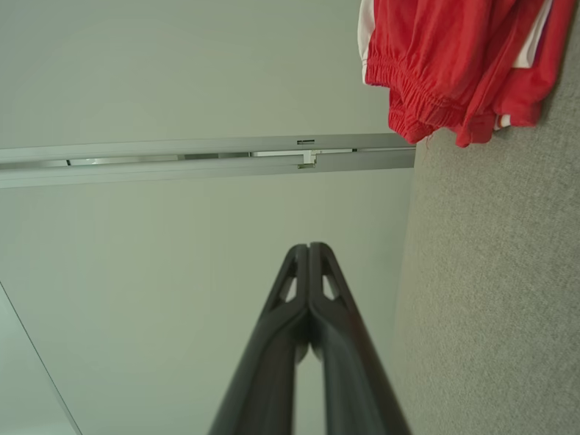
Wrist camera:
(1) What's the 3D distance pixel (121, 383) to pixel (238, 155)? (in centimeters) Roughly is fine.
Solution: ~70 cm.
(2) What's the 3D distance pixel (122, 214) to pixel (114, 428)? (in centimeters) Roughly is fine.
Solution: ~68 cm.
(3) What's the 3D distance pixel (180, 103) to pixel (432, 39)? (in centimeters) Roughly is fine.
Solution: ~55 cm.
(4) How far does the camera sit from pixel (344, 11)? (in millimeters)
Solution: ~603 mm.
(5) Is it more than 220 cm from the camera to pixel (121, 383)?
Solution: Nope.
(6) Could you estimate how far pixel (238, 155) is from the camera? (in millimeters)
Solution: ~707 mm.
